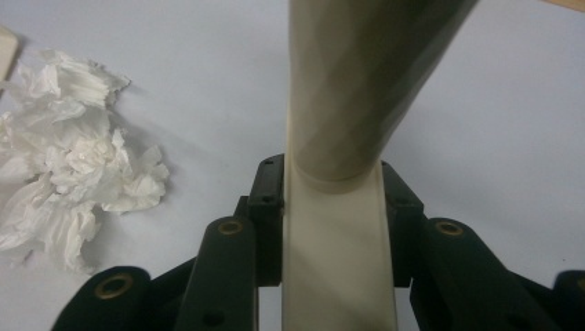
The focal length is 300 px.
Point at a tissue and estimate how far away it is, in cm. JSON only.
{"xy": [73, 170], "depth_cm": 15.6}
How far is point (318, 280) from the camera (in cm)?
7.2
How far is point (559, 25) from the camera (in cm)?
21.7
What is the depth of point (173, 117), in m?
0.196
